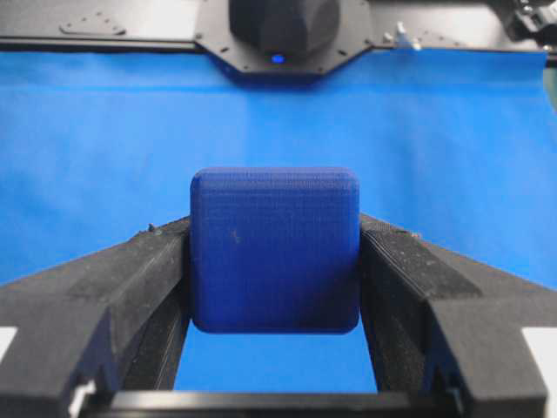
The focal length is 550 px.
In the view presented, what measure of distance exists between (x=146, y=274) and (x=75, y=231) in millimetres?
378

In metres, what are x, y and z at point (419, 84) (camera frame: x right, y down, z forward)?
(0.162, -0.130, 0.596)

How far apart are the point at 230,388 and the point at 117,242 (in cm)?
15.8

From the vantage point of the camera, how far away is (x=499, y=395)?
83mm

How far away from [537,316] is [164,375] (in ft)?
0.276

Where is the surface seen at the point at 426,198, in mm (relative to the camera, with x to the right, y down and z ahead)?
(142, -7, 498)

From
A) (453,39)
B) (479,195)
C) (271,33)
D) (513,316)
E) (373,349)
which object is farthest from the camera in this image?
(453,39)

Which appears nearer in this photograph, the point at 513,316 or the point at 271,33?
the point at 513,316

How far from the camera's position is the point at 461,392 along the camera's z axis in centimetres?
8.6

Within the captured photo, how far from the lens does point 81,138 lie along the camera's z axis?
53.6cm

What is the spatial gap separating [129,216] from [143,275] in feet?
1.235

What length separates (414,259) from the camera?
11.6 cm

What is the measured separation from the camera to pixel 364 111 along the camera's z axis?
568 mm

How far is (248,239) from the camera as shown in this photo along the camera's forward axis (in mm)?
138

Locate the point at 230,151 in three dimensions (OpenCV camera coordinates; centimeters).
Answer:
(-3.7, -5.1, 52.7)

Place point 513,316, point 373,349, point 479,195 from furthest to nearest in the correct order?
point 479,195 → point 373,349 → point 513,316

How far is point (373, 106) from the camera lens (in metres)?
0.573

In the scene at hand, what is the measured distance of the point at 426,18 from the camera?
69.0cm

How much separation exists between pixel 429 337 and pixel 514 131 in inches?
20.37

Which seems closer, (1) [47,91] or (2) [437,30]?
(1) [47,91]

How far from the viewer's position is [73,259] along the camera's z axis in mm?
449

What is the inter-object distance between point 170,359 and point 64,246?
0.351 meters

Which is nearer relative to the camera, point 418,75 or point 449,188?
point 449,188
